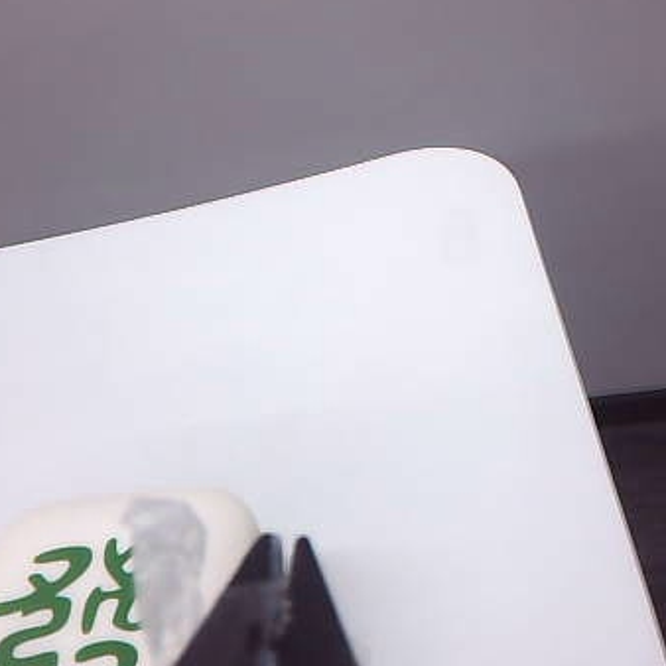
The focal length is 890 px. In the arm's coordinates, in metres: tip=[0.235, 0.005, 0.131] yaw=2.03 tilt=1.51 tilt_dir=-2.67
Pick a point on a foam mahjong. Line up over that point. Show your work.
Foam mahjong: pixel (89, 594)
Where the gripper would land: below the image
Gap right in the image ~ -0.122 m
Gap up in the image ~ 0.117 m
Image right, in the arm's axes = (cos(yaw), sin(yaw)) = (cos(2.03), sin(2.03)) = (-0.443, 0.896)
Image up, in the arm's axes = (-sin(yaw), cos(yaw)) = (-0.896, -0.443)
Move = gap right * image right + gap up * image up = -0.122 * (-0.443, 0.896) + 0.117 * (-0.896, -0.443) = (-0.051, -0.161) m
Goal = tip + move = (0.235, 0.005) + (-0.051, -0.161) = (0.184, -0.156) m
Distance to move = sqrt((-0.051)**2 + (-0.161)**2) = 0.169 m
Already lined up (within 0.02 m)? 0.169 >= 0.02, so no
